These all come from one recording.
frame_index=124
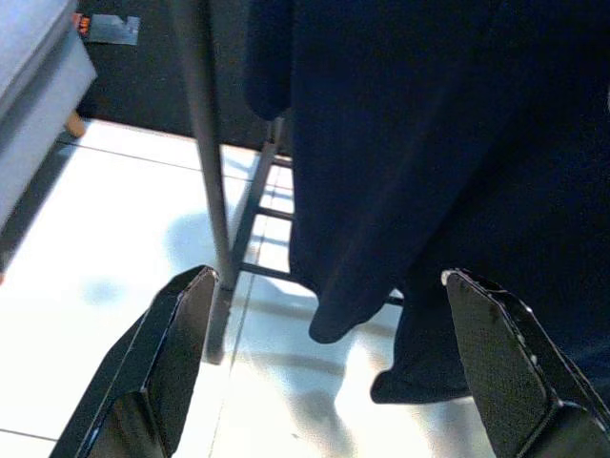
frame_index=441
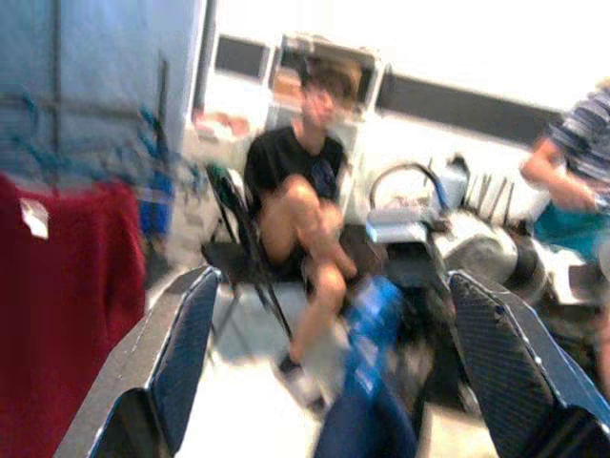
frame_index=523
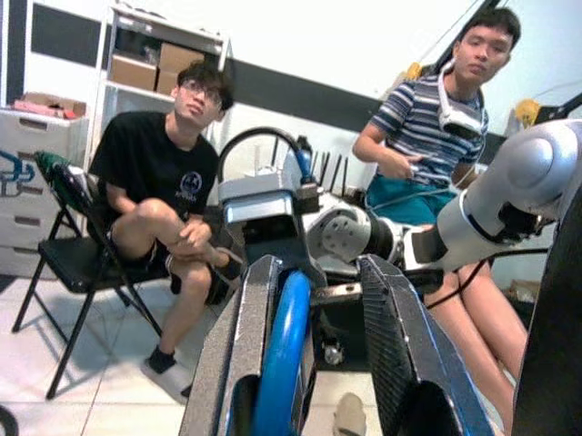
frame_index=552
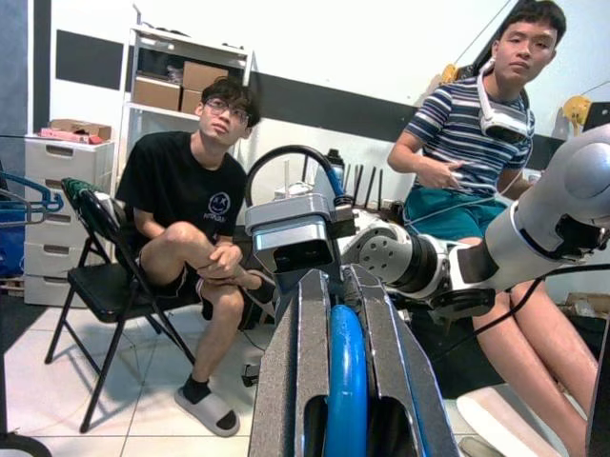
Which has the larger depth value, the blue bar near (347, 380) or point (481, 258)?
point (481, 258)

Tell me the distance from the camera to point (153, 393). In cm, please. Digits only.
136.3

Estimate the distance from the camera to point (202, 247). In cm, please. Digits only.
110.9

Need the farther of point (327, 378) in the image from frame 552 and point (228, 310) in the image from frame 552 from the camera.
point (228, 310) in the image from frame 552

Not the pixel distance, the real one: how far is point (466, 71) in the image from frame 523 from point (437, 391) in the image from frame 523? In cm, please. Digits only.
142.4

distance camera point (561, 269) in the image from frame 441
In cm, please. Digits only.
34.1

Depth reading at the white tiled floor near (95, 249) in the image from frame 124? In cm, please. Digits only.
78.5

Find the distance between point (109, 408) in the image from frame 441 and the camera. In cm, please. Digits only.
6.2

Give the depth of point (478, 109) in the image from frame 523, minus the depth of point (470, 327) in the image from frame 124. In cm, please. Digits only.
125.8

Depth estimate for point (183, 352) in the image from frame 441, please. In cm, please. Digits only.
8.0

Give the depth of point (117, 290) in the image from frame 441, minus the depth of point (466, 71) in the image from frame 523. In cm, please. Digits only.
-56.4

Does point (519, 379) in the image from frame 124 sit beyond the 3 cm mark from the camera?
yep

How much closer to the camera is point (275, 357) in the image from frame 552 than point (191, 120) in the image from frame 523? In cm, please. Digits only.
113.8

